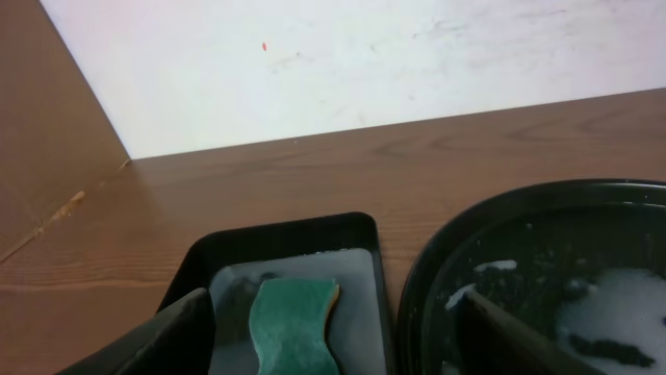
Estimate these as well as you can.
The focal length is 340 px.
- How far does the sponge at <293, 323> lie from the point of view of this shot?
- 252 mm
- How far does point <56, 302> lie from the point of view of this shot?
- 371 mm
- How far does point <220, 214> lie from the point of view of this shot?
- 463 mm
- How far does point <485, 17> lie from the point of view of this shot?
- 500 mm
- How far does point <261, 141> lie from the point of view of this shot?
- 645 mm
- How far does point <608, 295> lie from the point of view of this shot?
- 252 mm
